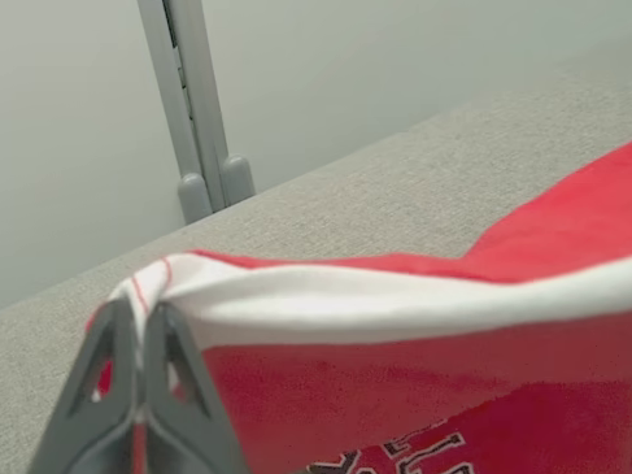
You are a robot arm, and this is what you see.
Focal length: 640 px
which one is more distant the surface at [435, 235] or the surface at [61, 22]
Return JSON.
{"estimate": "surface at [61, 22]"}
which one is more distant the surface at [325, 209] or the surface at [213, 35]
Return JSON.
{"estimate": "surface at [213, 35]"}
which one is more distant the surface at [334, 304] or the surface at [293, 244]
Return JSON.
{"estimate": "surface at [293, 244]"}
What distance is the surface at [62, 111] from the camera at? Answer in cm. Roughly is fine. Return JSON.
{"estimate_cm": 72}
